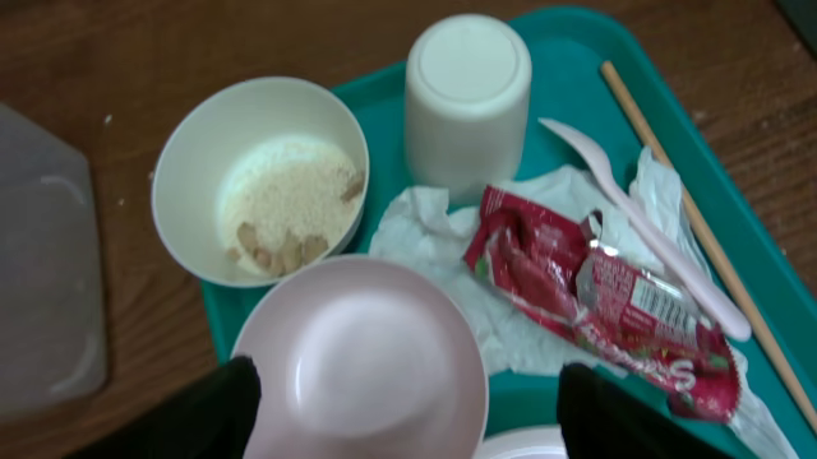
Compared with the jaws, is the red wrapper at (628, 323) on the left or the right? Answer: right
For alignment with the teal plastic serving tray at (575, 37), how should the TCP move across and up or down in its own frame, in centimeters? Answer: right: 11.1 cm, then up: 6.7 cm
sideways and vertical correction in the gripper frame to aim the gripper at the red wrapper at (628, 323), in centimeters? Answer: right: 10.8 cm, then down: 5.8 cm
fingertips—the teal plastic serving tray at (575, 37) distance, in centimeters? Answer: ~26.9 cm
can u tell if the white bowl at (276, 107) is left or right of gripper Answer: left
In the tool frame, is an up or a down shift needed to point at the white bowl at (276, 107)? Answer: up
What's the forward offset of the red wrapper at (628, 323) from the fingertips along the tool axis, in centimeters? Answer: ~9.2 cm
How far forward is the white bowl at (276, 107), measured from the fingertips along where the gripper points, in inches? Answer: ~7.2 in
